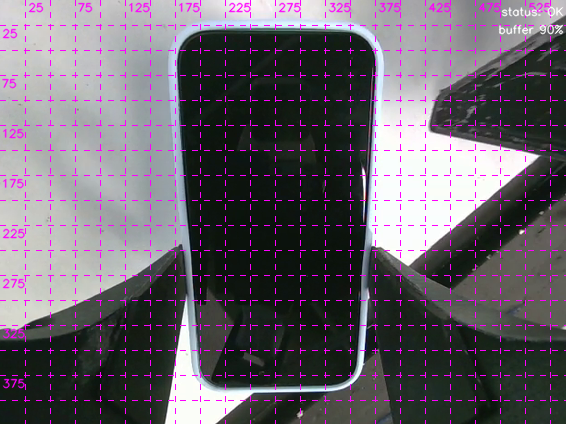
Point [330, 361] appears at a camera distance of 6 inches.
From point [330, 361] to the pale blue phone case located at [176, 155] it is 4 inches.
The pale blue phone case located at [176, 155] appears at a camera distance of 5 inches.
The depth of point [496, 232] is 10 inches.
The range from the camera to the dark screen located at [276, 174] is 5 inches.
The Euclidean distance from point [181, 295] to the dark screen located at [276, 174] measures 2 inches.
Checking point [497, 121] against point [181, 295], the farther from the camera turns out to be point [181, 295].
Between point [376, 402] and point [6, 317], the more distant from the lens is point [376, 402].
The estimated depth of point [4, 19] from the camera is 6 inches.
